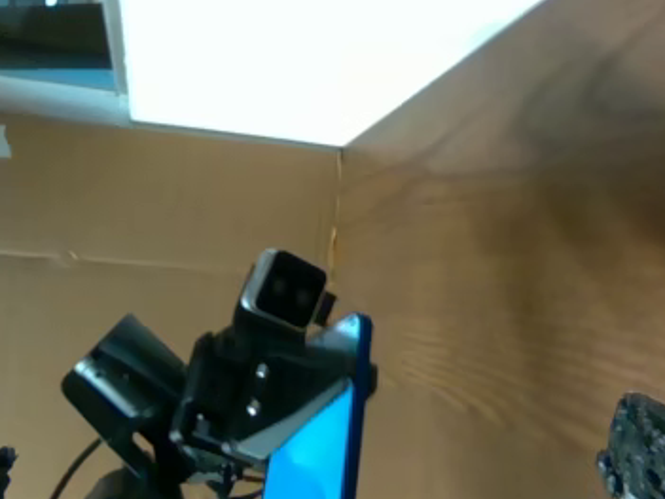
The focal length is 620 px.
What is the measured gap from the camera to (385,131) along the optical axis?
83.8cm

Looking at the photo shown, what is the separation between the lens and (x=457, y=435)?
0.587 meters

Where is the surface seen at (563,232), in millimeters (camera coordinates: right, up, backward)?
(167, 13, -466)

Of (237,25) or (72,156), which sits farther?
(72,156)

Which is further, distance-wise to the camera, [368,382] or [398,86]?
[398,86]

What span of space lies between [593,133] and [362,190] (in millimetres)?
479

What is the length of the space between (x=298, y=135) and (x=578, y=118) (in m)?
0.573

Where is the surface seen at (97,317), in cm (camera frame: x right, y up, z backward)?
(-35.3, -10.2, -89.5)

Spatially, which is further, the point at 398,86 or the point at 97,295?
the point at 97,295

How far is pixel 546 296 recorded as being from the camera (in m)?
0.480

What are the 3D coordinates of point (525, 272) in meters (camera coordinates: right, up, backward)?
(0.153, -0.018, -0.509)

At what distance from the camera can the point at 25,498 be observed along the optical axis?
856mm

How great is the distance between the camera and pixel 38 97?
877 mm

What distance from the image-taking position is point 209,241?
3.130ft

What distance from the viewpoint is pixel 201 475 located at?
38.1 centimetres

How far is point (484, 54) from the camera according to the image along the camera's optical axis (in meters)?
0.601

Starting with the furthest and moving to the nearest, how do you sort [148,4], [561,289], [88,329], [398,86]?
[88,329], [398,86], [148,4], [561,289]

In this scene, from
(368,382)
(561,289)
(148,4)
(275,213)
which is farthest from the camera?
(275,213)

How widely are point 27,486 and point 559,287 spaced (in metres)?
0.791

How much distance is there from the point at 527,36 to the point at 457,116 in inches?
4.85

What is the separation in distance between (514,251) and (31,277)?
0.685 meters

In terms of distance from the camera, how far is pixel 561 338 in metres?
0.459

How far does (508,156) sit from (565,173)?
8.1cm
